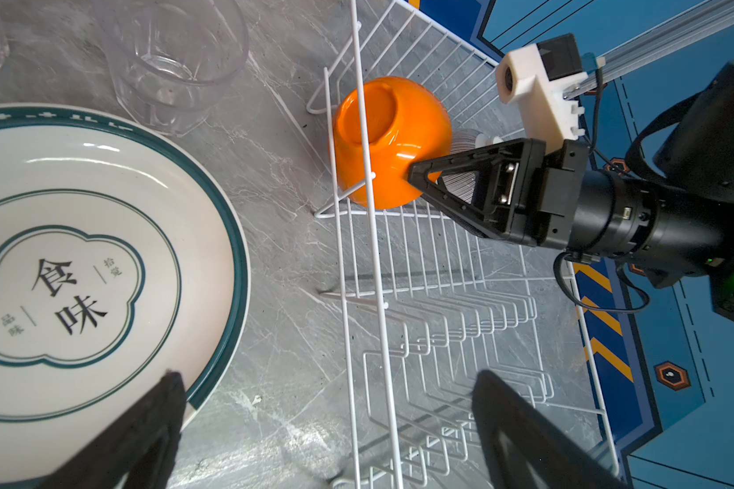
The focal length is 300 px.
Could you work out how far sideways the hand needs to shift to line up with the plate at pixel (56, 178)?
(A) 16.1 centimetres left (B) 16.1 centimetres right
(A) 16.1 centimetres left
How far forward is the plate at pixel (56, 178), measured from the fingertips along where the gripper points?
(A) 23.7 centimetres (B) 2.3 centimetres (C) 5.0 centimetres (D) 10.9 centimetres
(D) 10.9 centimetres
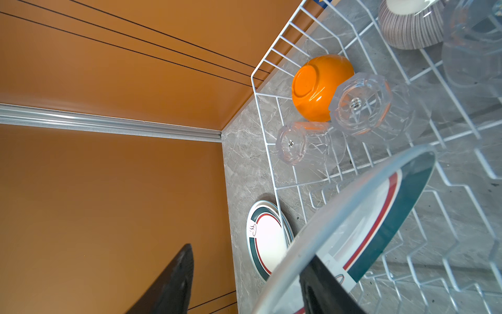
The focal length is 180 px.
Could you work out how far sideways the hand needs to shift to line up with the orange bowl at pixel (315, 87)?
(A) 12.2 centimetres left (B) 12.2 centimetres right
(B) 12.2 centimetres right
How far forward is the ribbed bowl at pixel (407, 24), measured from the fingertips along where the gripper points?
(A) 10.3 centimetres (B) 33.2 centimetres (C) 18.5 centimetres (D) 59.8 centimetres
(C) 18.5 centimetres
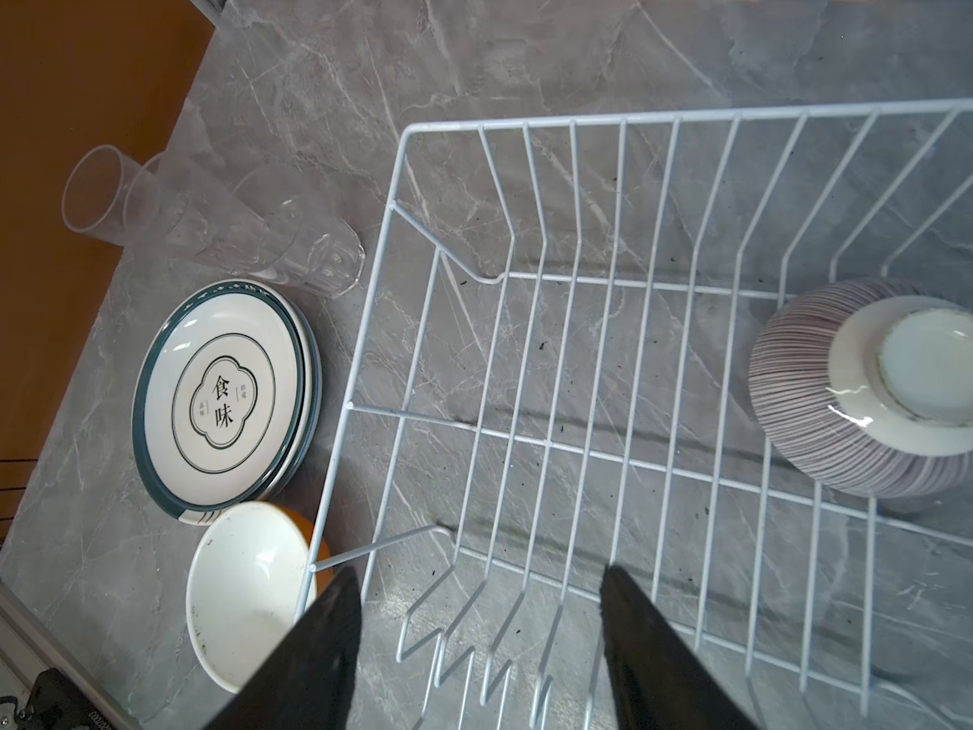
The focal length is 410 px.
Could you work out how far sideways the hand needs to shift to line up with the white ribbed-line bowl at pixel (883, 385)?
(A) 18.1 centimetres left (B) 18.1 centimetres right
(B) 18.1 centimetres right
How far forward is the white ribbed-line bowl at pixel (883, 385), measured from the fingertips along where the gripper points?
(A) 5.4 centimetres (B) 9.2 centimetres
(B) 9.2 centimetres
